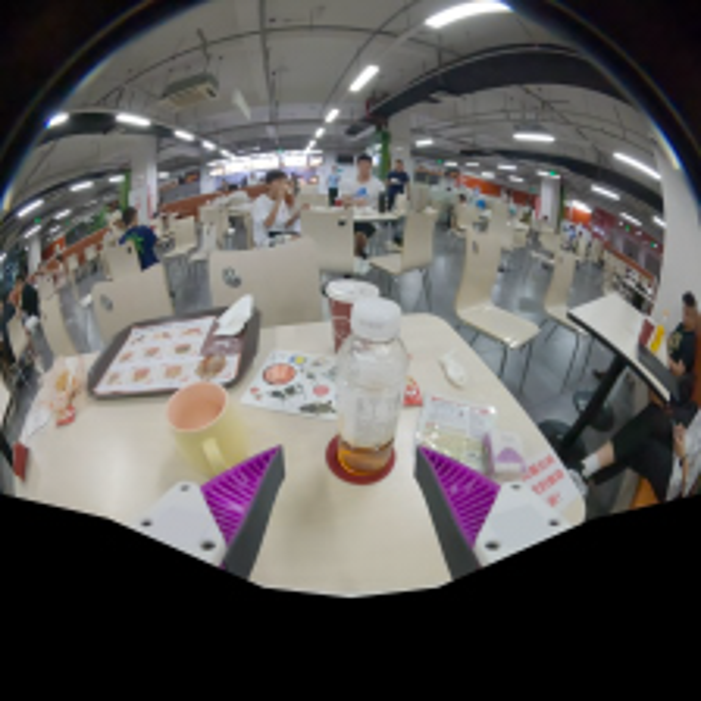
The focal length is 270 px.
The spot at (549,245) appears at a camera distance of 13.3 ft.
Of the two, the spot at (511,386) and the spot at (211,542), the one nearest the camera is the spot at (211,542).
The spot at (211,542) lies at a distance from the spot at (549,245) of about 19.9 ft.
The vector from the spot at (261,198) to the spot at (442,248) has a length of 12.5 ft.
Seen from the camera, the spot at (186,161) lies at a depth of 16.6 ft.
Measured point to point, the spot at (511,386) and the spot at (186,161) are 28.2 ft apart.
